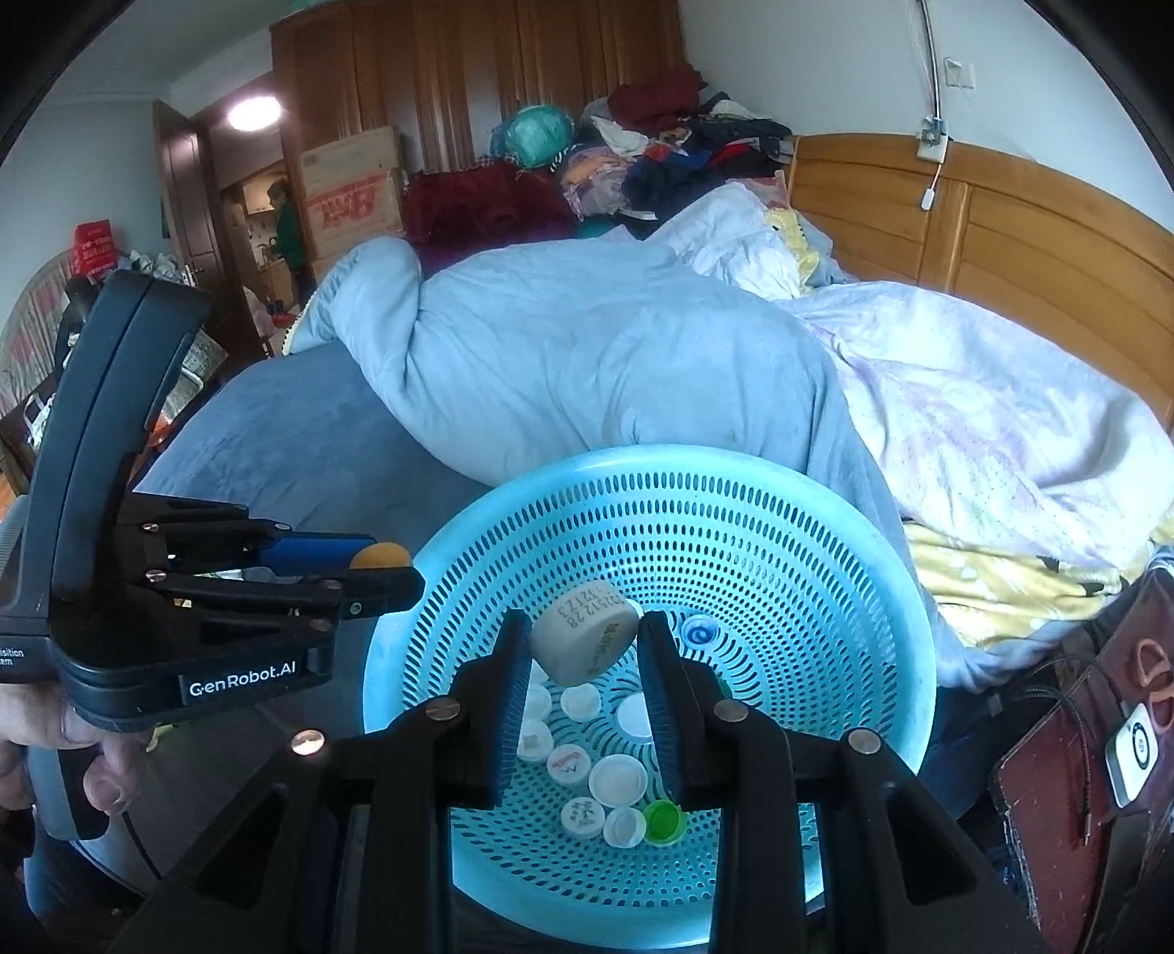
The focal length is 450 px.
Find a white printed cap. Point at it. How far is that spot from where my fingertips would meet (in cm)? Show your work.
Where the fingertips would meet: at (582, 630), depth ~ 12.9 cm
White printed cap: at (584, 637), depth ~ 10.8 cm
Forward = object depth - fingertip depth = 10.8 - 12.9 = -2.1 cm
Right of the fingertips ~ 0.0 cm
Down from the fingertips ~ -0.4 cm
Distance = sqrt(forward**2 + right**2 + down**2) = sqrt((-2.1)**2 + 0.0**2 + (-0.4)**2) = 2.1 cm
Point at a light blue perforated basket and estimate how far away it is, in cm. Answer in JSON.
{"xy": [903, 632], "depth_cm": 21.8}
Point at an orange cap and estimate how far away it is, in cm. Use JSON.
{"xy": [378, 556], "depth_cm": 18.4}
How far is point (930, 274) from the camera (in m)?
0.71
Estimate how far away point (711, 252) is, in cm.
97.2
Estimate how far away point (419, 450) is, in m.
0.65
